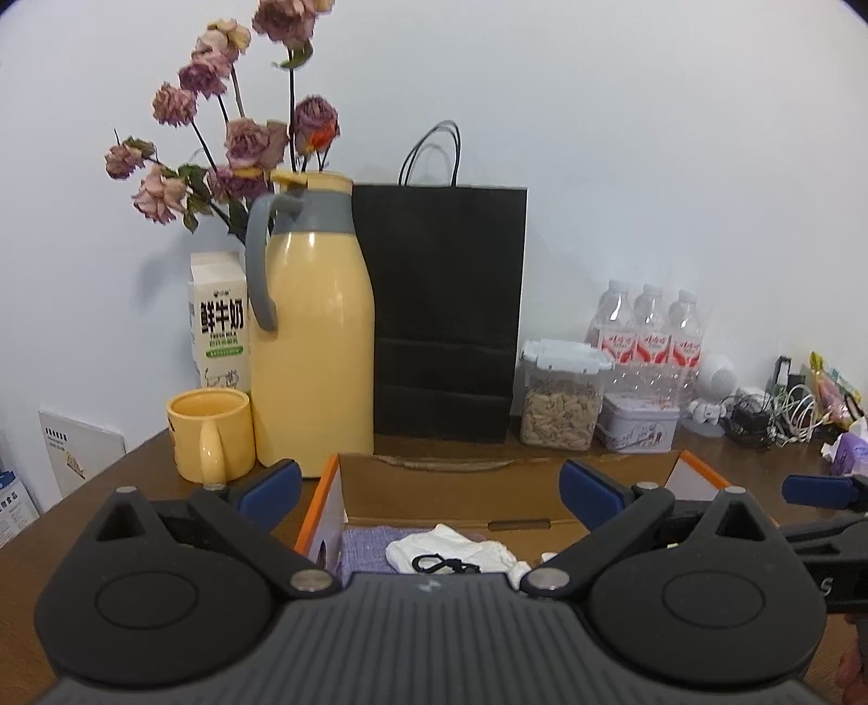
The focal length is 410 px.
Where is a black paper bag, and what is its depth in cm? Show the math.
Position in the image: (445, 309)
Endpoints: (426, 436), (440, 186)
Size in pixels = √((440 − 426)² + (436 − 186)²) = 250 px
Actual size ≈ 32.6 cm
Depth = focal length × actual size ÷ size in pixels = 410 × 32.6 ÷ 250 = 53.5 cm
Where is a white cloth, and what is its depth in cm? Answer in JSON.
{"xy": [455, 548], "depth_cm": 25.8}
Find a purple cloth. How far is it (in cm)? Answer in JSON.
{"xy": [360, 548], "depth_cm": 27.7}
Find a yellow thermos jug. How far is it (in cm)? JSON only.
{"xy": [312, 331], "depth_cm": 37.8}
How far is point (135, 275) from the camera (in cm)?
64.1
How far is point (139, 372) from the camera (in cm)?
68.8
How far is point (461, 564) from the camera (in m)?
0.231
